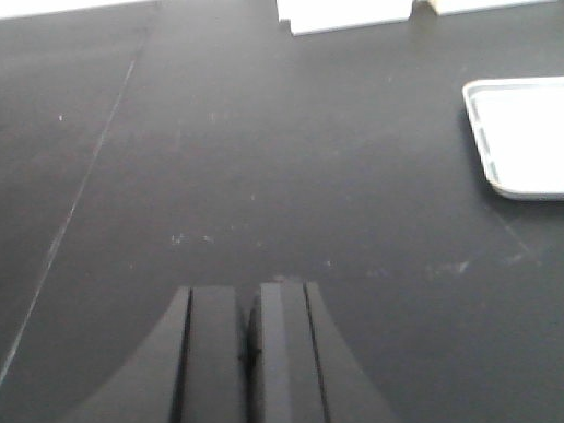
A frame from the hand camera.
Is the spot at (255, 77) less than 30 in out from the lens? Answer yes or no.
Yes.
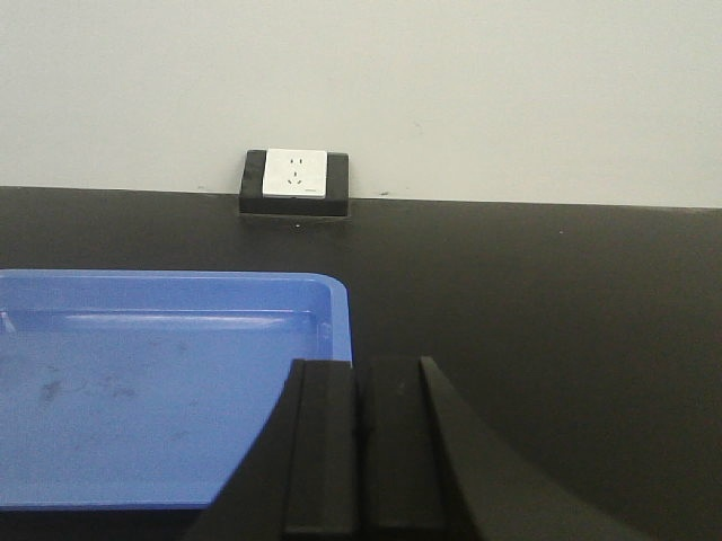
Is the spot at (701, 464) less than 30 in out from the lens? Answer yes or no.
Yes.
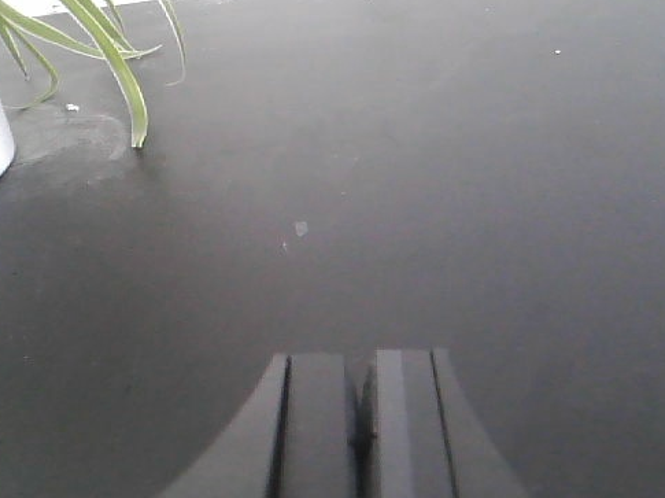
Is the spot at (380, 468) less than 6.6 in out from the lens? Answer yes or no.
Yes.
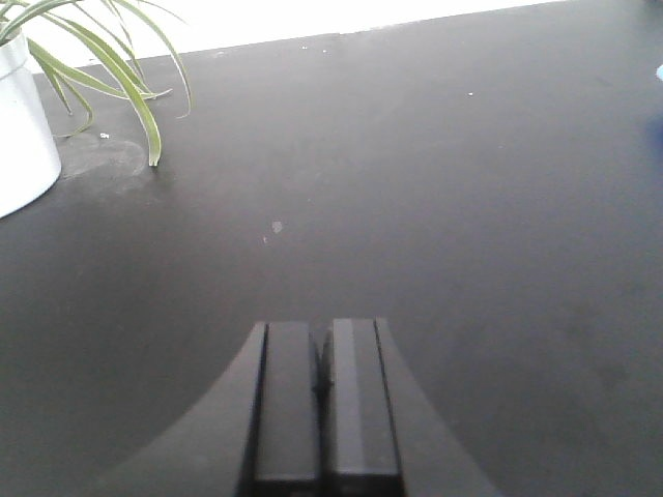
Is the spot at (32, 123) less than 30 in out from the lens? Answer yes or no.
Yes.
